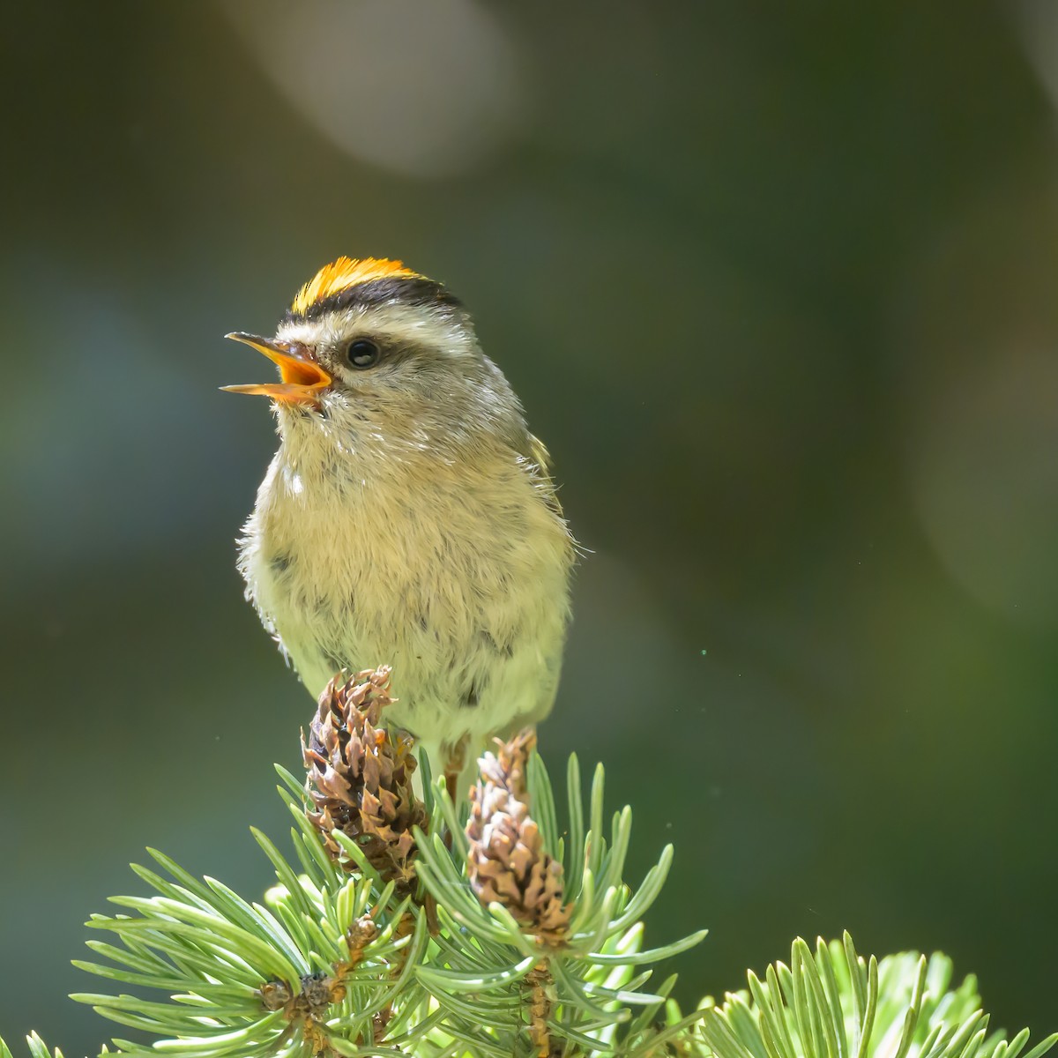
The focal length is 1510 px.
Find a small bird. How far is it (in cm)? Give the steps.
Position in the image: (406, 511)
Endpoints: (338, 261), (473, 756)
Apparent size = sqrt((473 - 338)^2 + (756 - 261)^2) = 513 px
Actual size ≈ 6.2 cm
Depth = focal length * actual size / apparent size = 1510 * 6.2 / 513 = 18.2 cm
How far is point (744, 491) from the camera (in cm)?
23.1
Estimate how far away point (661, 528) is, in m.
0.236
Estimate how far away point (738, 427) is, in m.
0.233
